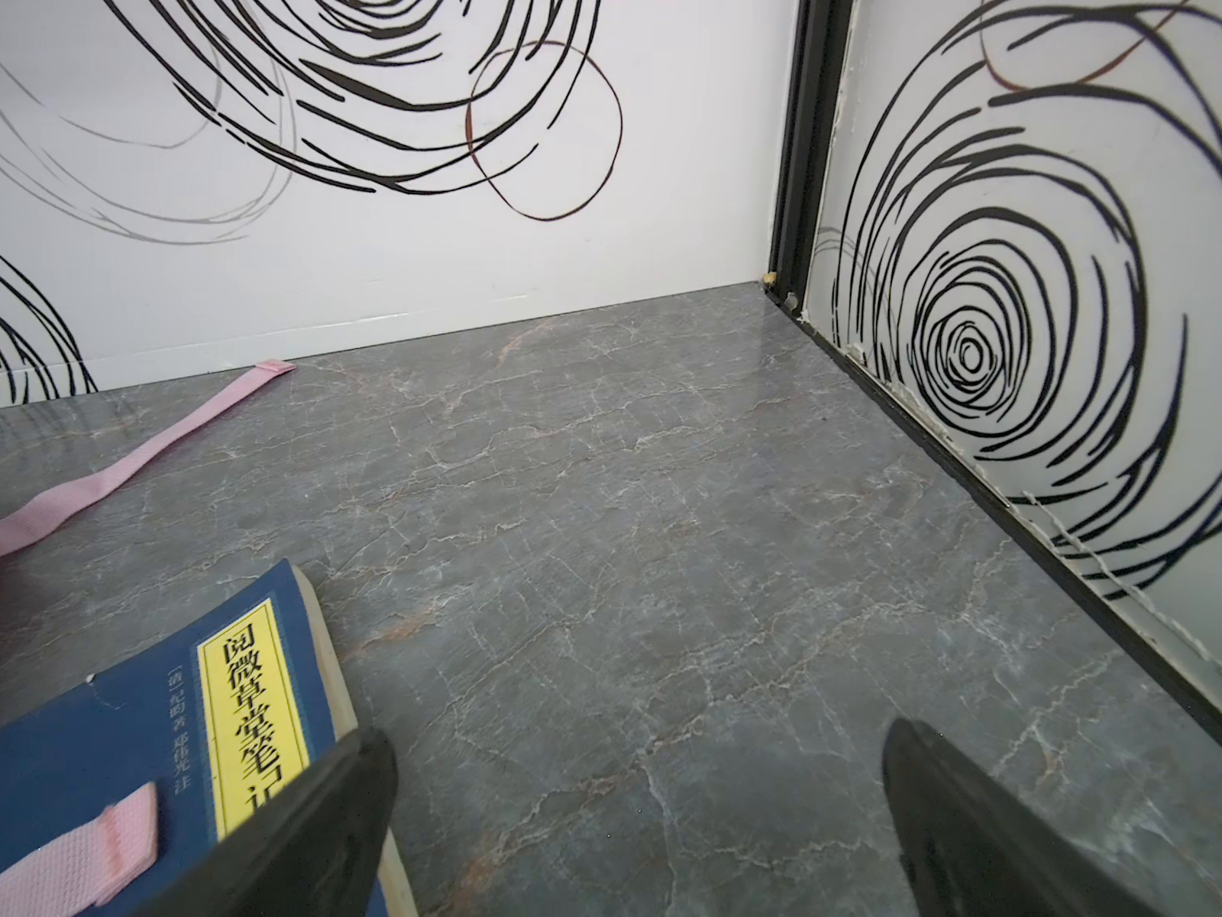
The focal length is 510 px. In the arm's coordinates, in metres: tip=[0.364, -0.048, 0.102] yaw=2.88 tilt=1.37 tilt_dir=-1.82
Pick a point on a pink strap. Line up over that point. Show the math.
Pink strap: pixel (79, 858)
Spot straight below the gripper: (653, 901)
Error right in the image ≈ -0.182 m
Error up in the image ≈ 0.011 m
Image right, in the arm's axes = (cos(yaw), sin(yaw)) = (cos(2.88), sin(2.88)) = (-0.966, 0.259)
Image up, in the arm's axes = (-sin(yaw), cos(yaw)) = (-0.259, -0.966)
Move = error right × image right + error up × image up = -0.182 × (-0.966, 0.259) + 0.011 × (-0.259, -0.966) = (0.173, -0.058) m
New position = tip + move = (0.364, -0.048) + (0.173, -0.058) = (0.537, -0.106) m
Distance to move = √(0.173² + (-0.058)²) = 0.182 m
Lined up before moving (within 0.02 m)? 0.182 ≥ 0.02, so no
